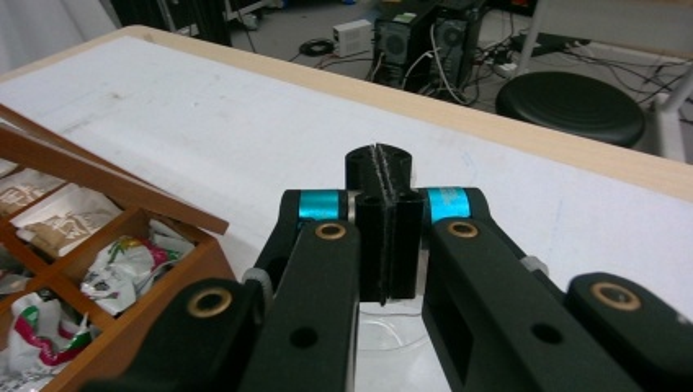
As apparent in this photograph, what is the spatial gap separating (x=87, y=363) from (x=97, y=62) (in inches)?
19.54

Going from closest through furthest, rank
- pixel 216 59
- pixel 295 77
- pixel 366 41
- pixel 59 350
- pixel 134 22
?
pixel 59 350
pixel 295 77
pixel 216 59
pixel 134 22
pixel 366 41

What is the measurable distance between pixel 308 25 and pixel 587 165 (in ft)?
7.653

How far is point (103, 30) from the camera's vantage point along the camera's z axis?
5.188 feet

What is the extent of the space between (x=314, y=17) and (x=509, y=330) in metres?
2.693

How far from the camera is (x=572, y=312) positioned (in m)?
0.061

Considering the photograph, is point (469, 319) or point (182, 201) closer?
point (469, 319)

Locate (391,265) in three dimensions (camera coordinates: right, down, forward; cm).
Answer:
(1.2, 1.8, 9.4)

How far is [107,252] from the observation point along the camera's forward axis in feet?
0.682

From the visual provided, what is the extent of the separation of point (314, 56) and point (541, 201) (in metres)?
1.933

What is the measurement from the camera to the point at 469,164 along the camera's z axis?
328mm

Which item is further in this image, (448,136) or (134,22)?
(134,22)

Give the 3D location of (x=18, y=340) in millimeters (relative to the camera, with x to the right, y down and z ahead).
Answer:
(-161, 71, 174)

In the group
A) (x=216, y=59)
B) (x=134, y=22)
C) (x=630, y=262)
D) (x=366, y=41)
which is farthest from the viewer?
(x=366, y=41)

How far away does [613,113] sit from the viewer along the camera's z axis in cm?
77.4

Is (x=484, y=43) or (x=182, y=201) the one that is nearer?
(x=182, y=201)

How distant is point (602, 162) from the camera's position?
0.340m

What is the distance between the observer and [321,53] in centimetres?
203.2

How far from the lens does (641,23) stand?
1.384m

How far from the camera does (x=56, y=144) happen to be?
26.6 centimetres

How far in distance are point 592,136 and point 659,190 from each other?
49.3cm

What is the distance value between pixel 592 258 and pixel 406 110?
0.241 metres

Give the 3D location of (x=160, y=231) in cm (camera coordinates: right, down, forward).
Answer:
(-11.4, 2.1, 21.9)
